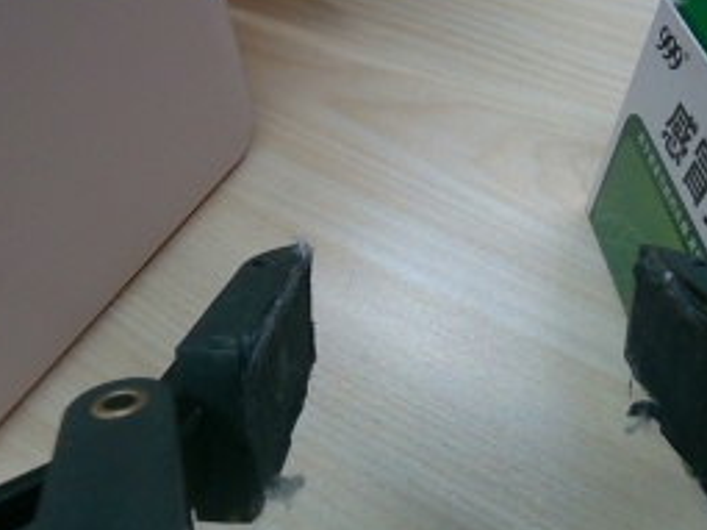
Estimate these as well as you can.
Input: Please identify which of pixel (422, 267) and the pink storage box at (9, 176) is nearest the camera. Tell me briefly.
Output: Should be the pink storage box at (9, 176).
Input: For this image, determine the depth of pixel (250, 284). A rough figure will do. Tell me briefly.
Output: Maybe 9 cm.
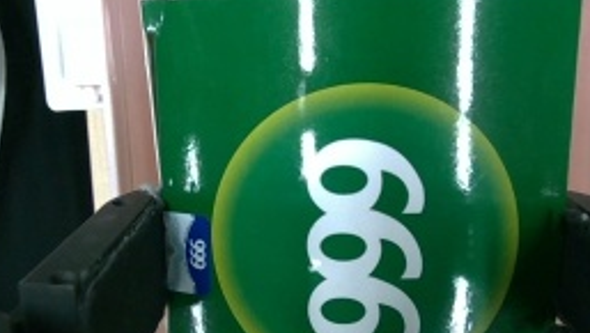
Input: For this image, determine the depth of the glossy green box at (356, 217). A rough figure will do. Tell me briefly.
Output: Maybe 8 cm.
